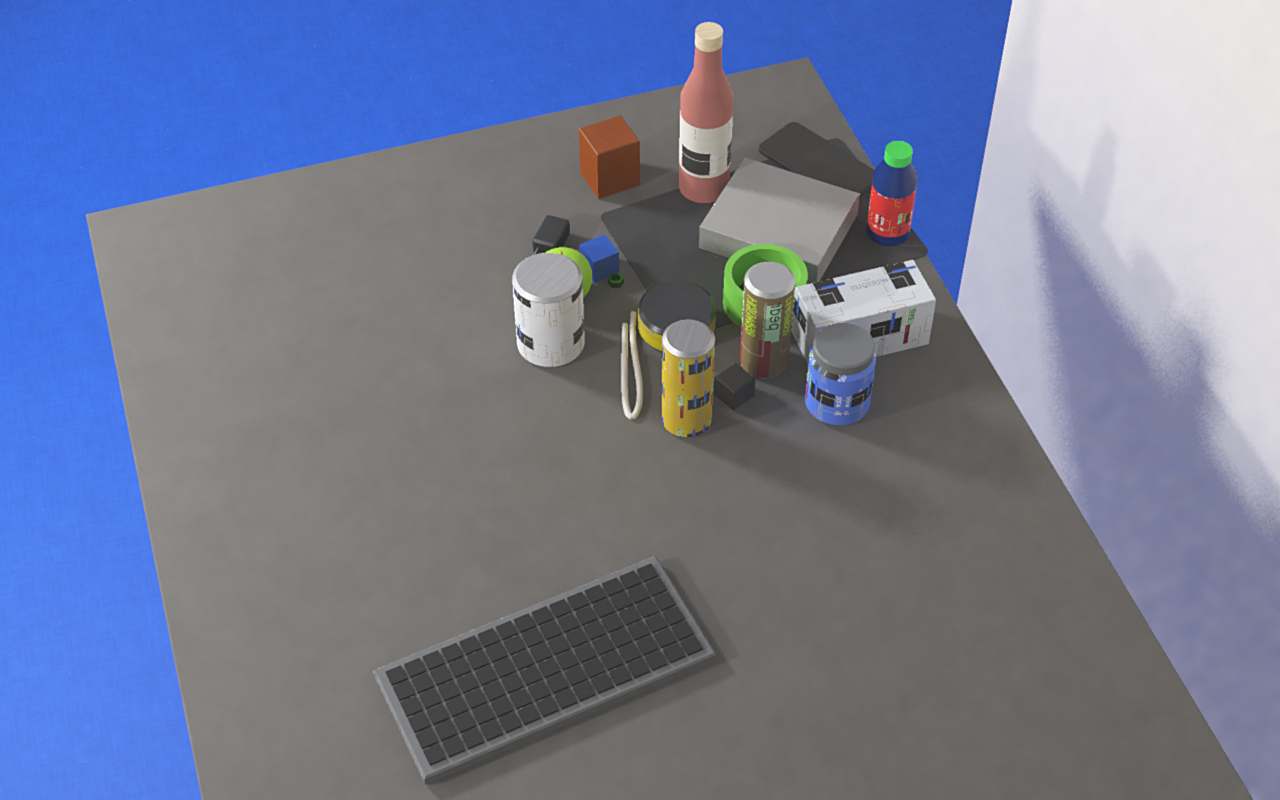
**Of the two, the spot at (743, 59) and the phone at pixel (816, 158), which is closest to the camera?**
The phone at pixel (816, 158), I think.

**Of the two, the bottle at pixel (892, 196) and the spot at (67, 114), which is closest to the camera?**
The bottle at pixel (892, 196), I think.

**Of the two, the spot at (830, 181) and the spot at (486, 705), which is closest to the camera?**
The spot at (486, 705), I think.

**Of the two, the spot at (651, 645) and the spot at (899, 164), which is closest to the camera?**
The spot at (651, 645), I think.

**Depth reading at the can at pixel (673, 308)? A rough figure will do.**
It's 2.1 m away.

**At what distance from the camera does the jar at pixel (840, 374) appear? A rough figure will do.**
I'd say 1.9 m.

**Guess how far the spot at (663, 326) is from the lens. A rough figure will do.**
The spot at (663, 326) sits about 2.1 m away.

